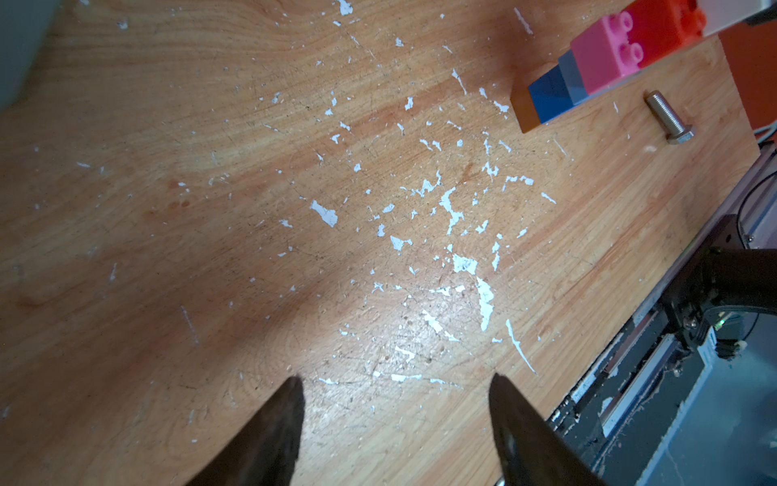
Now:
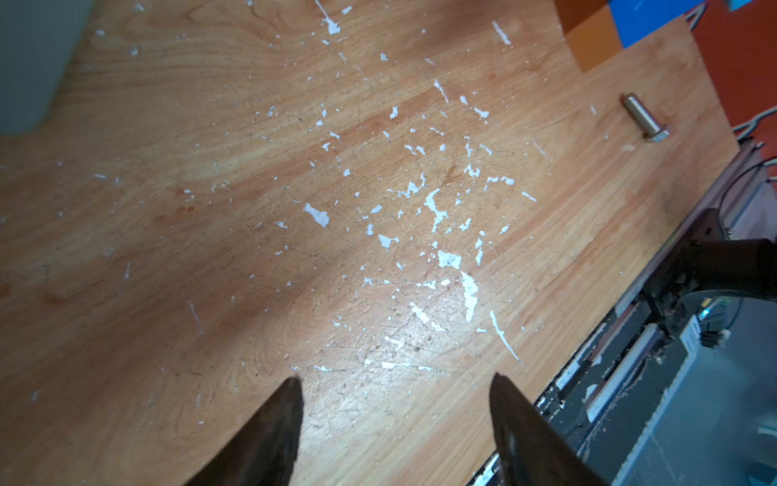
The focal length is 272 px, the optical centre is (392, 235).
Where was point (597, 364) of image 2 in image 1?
[613, 376]
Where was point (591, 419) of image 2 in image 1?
[606, 434]
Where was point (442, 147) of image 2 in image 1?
[459, 143]
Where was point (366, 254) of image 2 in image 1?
[376, 257]
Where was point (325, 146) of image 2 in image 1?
[335, 138]
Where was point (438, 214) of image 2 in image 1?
[454, 215]
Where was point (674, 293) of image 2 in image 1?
[693, 302]
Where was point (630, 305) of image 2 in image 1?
[648, 314]
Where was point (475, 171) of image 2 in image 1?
[493, 170]
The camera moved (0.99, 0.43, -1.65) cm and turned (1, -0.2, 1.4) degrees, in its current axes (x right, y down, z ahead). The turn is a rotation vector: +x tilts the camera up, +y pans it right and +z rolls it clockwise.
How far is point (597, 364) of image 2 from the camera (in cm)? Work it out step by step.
Match in image 1: (613, 376)
Lens distortion: small, but non-square pixels can throw off triangulation
Depth ≈ 27.9 cm
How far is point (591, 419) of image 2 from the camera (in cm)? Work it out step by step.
Match in image 1: (606, 434)
Lens distortion: small, but non-square pixels can throw off triangulation
Depth ≈ 26.7 cm
